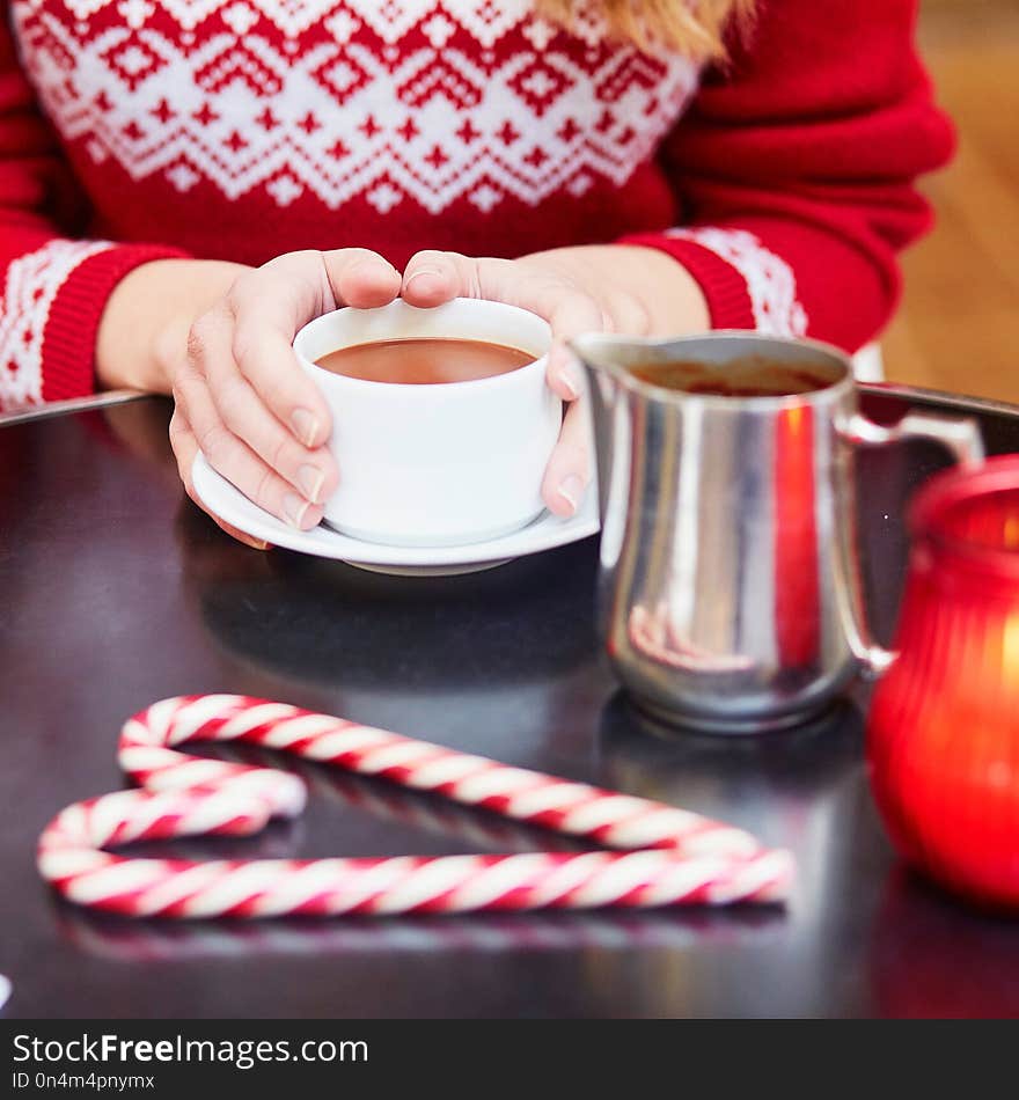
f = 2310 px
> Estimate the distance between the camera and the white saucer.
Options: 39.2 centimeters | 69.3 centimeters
69.3 centimeters
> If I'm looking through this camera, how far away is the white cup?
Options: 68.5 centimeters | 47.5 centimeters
68.5 centimeters
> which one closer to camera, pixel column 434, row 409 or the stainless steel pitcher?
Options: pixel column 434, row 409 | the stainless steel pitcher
the stainless steel pitcher
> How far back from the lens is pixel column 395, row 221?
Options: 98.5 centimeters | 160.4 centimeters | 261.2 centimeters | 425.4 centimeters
98.5 centimeters
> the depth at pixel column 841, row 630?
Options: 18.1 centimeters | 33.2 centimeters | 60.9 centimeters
60.9 centimeters
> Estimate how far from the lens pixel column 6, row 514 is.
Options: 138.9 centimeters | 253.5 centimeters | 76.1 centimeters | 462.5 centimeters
76.1 centimeters
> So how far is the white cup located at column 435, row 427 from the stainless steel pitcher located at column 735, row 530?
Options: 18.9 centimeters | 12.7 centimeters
12.7 centimeters
